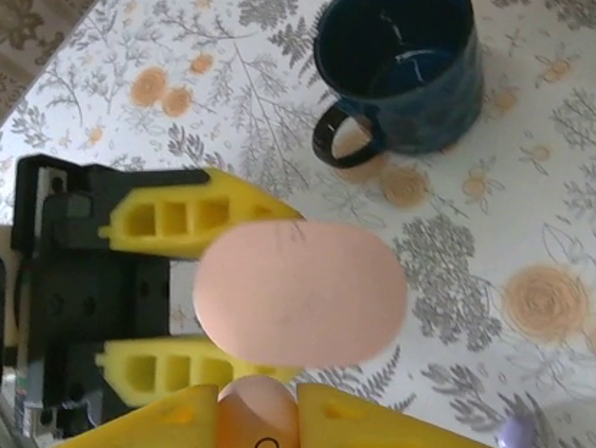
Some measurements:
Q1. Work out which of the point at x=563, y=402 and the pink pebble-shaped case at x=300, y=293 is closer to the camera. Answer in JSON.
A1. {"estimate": "pink pebble-shaped case at x=300, y=293"}

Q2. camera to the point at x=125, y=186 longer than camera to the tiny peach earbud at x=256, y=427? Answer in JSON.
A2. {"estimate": true}

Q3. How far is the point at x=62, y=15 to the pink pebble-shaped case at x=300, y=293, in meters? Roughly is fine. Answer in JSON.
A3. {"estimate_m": 0.61}

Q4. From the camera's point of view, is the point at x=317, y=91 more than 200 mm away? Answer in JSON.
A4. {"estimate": true}

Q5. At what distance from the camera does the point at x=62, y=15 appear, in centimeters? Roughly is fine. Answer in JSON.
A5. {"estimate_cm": 63}

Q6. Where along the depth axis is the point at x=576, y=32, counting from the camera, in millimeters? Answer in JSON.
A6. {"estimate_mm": 359}

